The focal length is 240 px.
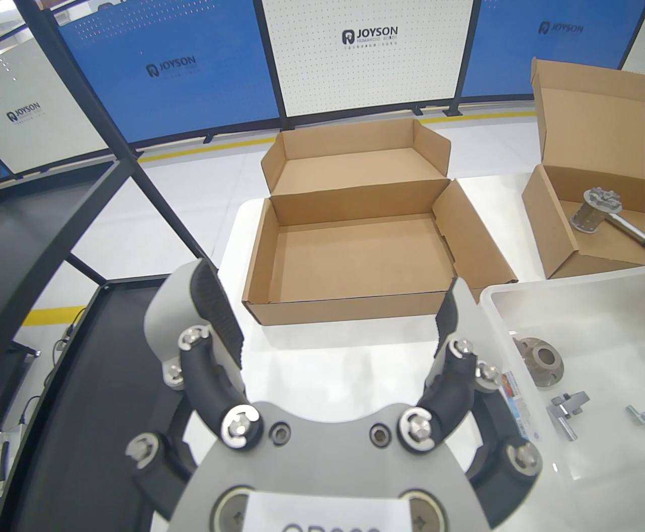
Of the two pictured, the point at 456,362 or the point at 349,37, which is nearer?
the point at 456,362

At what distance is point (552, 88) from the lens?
0.452 metres

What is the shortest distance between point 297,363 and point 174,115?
7.298 feet

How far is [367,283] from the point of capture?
0.365 metres

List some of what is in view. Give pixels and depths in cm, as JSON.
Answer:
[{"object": "black frame cart", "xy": [100, 378], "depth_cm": 51.5}, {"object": "open cardboard box", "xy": [352, 200], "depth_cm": 42.0}]

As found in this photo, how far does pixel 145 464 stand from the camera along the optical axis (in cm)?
6.5

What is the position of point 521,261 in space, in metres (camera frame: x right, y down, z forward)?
(0.310, -0.010, 0.358)

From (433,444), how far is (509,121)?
8.604ft

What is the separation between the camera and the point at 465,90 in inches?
71.47

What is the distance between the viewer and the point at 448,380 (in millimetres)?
73

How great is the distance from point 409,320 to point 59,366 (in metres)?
0.787

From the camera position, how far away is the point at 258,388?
292mm

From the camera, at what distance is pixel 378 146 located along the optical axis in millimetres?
555

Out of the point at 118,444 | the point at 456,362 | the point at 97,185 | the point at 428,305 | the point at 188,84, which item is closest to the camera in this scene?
the point at 456,362

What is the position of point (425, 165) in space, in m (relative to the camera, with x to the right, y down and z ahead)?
(0.206, -0.200, 0.465)

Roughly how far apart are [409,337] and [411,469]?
272 mm

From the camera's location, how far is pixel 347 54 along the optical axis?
1600mm

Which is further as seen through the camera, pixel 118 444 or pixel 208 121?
pixel 208 121
